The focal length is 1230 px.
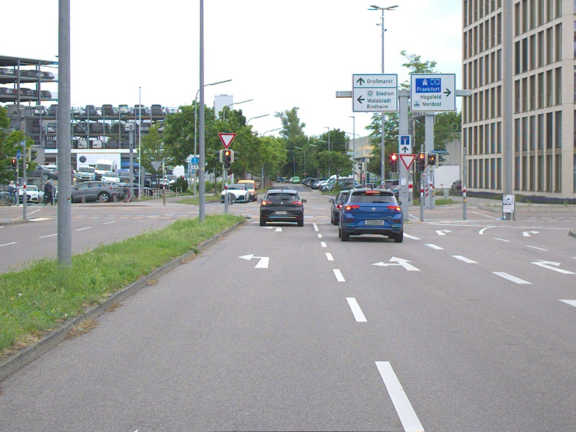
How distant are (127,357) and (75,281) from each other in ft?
14.3

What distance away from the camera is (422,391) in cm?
914

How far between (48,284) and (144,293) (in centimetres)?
148

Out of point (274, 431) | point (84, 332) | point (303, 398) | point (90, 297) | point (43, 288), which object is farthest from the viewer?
point (43, 288)

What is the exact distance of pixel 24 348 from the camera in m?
10.4

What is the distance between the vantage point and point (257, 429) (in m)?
7.79

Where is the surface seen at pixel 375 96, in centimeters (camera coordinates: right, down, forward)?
(401, -544, 5646)

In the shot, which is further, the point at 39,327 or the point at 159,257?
the point at 159,257

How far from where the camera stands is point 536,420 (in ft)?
26.8

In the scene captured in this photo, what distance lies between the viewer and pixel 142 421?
802 cm

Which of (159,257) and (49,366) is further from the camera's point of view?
(159,257)

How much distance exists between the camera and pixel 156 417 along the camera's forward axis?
8124 mm

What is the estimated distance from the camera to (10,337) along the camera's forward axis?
10.1 meters

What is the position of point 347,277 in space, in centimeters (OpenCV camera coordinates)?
(100, 102, 2072)

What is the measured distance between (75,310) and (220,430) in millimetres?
5375

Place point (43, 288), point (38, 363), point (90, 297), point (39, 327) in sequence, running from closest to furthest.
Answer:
point (38, 363), point (39, 327), point (90, 297), point (43, 288)

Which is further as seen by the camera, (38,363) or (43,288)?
(43,288)

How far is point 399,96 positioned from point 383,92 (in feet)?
2.45

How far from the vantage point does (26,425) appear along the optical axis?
25.8 ft

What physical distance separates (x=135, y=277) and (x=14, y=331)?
7036mm

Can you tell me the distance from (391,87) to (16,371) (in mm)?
47905

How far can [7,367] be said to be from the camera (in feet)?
31.4

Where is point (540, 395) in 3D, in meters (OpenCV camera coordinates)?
(1.88, 1.33, 9.18)
